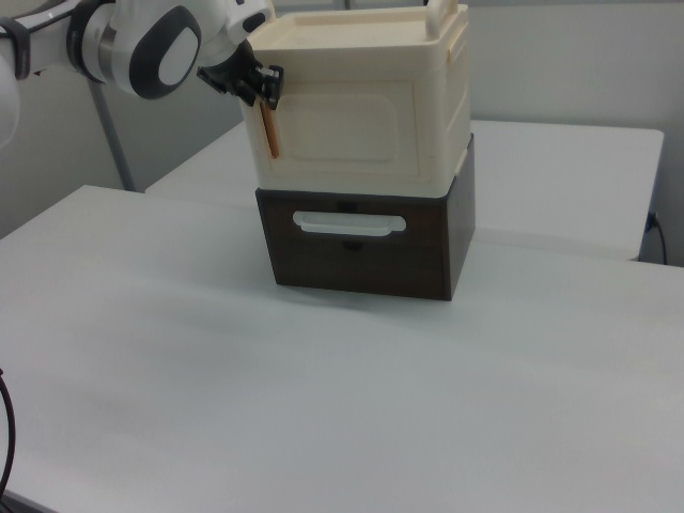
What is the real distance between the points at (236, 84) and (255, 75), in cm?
6.7
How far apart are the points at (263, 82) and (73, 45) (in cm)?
29.6
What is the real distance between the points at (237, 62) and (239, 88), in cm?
12.5
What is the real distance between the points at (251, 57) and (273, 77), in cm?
4.3
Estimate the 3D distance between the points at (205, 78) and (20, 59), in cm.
31.2
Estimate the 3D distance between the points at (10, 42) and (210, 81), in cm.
33.8
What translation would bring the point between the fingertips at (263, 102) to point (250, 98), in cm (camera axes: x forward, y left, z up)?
-0.2, 2.1, 0.5
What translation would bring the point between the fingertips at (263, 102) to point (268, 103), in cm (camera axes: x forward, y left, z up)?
-3.1, -1.2, -0.9
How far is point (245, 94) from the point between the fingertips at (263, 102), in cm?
3.4
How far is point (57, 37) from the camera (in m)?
0.76
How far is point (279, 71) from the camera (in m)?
0.94
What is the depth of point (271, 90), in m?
0.97
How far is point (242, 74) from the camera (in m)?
0.91
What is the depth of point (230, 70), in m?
0.90
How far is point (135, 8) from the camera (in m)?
0.72
